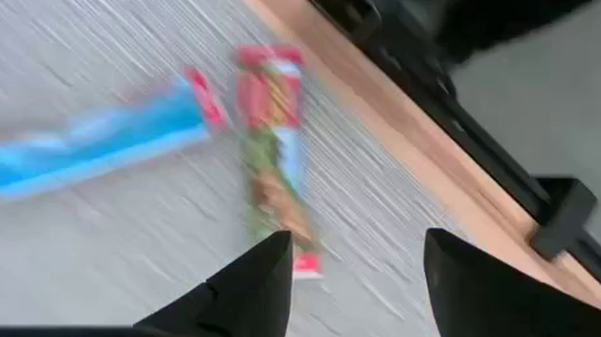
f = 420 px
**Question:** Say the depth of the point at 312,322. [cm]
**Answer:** 28.3cm.

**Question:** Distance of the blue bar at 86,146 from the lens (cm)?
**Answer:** 26.0cm.

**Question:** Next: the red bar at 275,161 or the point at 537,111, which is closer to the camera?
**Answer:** The red bar at 275,161.

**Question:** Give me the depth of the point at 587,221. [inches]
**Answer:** 12.4in.

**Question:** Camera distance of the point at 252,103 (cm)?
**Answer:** 27.0cm.

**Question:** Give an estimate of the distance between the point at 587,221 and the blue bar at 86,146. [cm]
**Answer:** 36.1cm.

